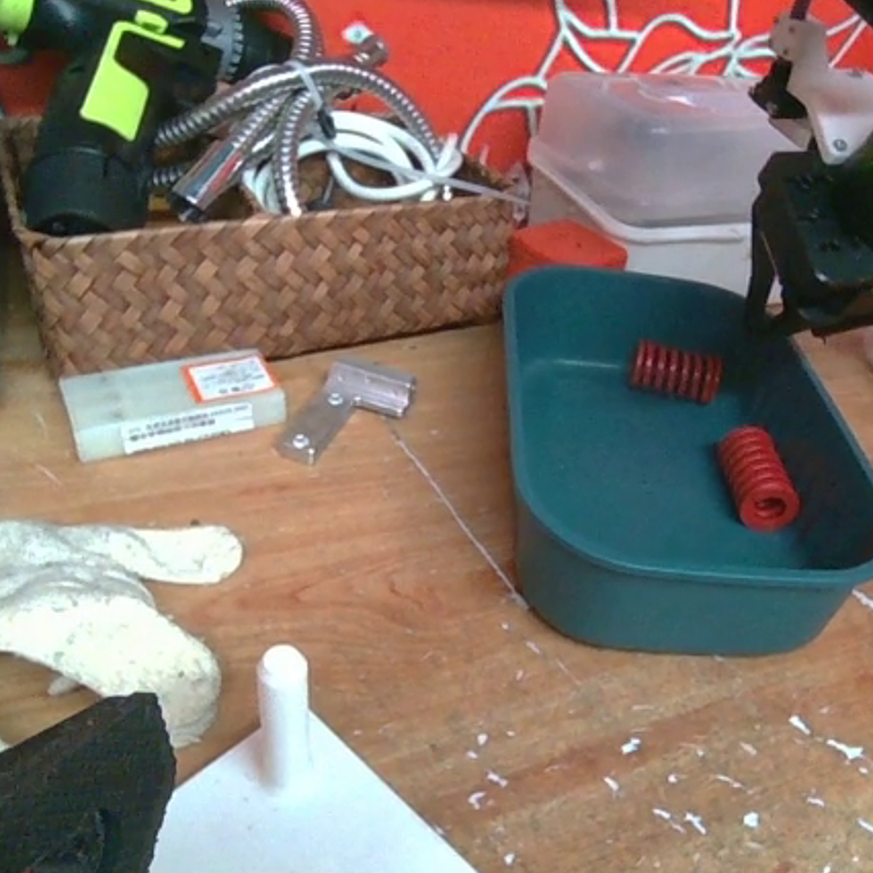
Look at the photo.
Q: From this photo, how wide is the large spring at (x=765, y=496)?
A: 2.7 centimetres
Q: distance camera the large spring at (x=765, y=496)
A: 39.9 centimetres
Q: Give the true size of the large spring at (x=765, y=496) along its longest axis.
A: 5.7 centimetres
